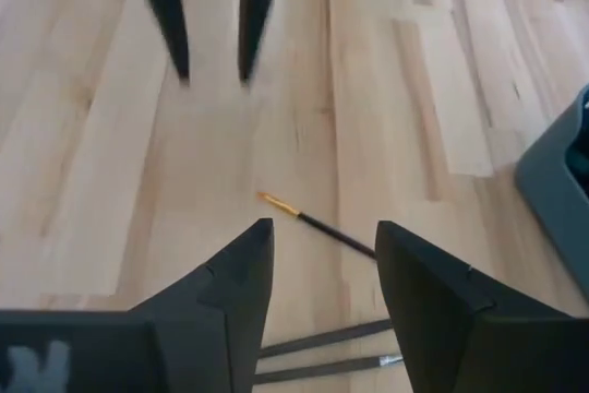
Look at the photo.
Input: Work out how far the gripper fingertips are from the thin dark-handled brush located at <285, 207>. Use cm. Answer in JSON.
Output: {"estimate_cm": 13.8}
